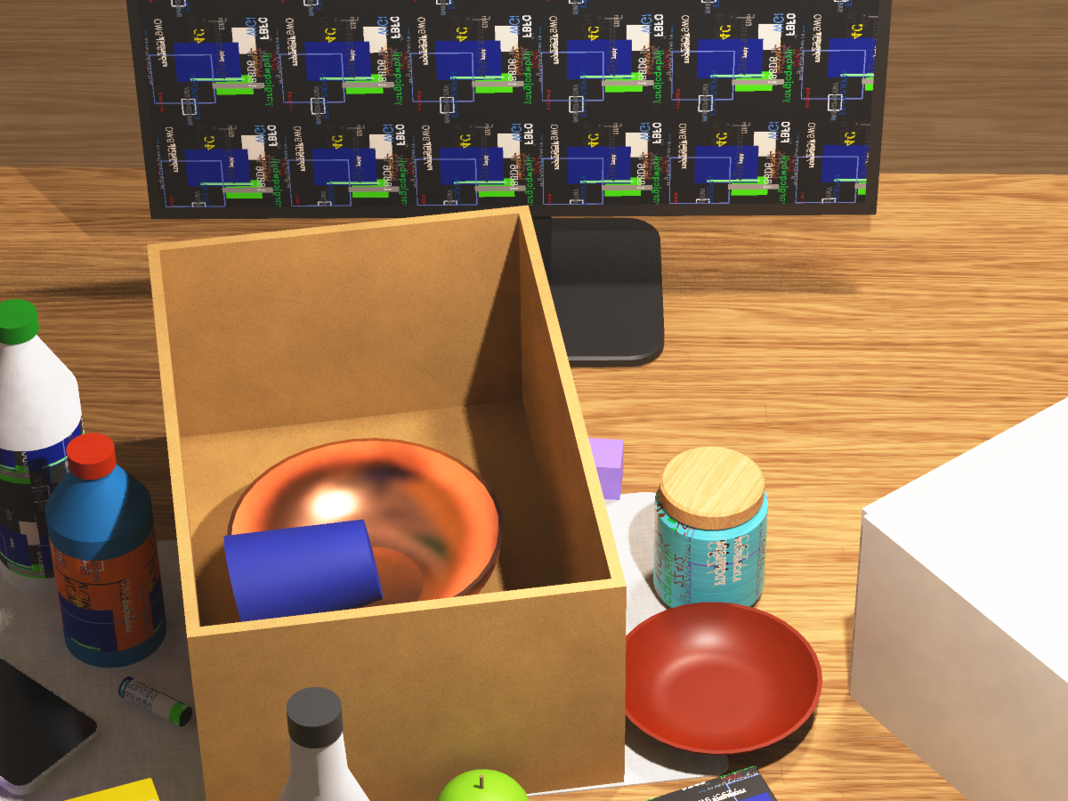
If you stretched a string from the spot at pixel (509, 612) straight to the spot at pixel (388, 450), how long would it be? My estimate is 0.30 m.
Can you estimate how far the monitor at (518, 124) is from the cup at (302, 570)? The distance is about 0.44 m.
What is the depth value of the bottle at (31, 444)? Around 2.01 m.
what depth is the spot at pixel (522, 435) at Roughly 2.21 m from the viewpoint.
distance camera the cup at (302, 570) It's 1.94 m away.
